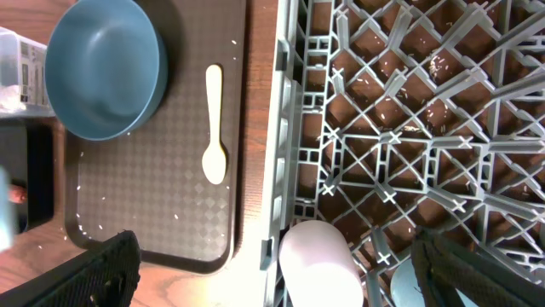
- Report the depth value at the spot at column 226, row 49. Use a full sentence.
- The spot at column 226, row 49 is at a depth of 0.37 m.
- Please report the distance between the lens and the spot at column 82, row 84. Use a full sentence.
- The z-distance from the camera to the spot at column 82, row 84 is 0.43 m.
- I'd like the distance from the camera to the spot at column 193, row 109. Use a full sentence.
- The spot at column 193, row 109 is at a depth of 0.39 m.
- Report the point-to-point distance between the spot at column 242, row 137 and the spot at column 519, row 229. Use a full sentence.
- The vector from the spot at column 242, row 137 to the spot at column 519, row 229 has a length of 0.32 m.
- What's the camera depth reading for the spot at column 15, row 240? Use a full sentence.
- The spot at column 15, row 240 has a depth from the camera of 0.50 m.
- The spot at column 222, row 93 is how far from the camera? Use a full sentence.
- The spot at column 222, row 93 lies at roughly 0.38 m from the camera.
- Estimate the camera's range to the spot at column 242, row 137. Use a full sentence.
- The z-distance from the camera to the spot at column 242, row 137 is 0.37 m.
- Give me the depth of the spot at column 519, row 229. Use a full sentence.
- The z-distance from the camera to the spot at column 519, row 229 is 0.27 m.
